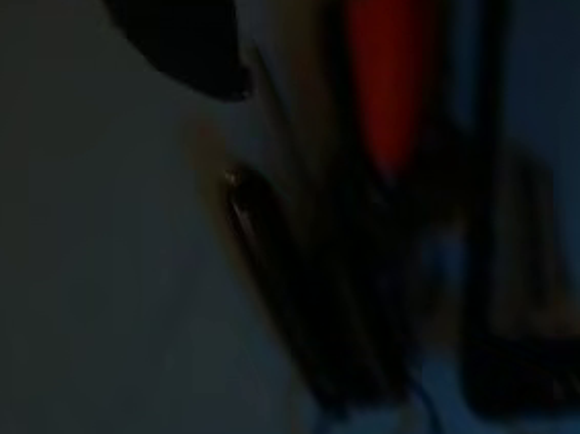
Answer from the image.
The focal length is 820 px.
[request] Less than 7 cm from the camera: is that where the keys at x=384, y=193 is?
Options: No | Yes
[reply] No
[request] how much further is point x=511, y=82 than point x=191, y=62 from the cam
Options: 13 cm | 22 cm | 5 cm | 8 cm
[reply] 8 cm
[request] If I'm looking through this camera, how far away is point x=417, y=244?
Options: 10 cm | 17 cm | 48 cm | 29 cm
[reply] 17 cm
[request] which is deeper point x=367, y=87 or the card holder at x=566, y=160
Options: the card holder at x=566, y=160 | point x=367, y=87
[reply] the card holder at x=566, y=160
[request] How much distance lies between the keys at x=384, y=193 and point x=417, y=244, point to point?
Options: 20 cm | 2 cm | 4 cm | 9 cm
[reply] 2 cm
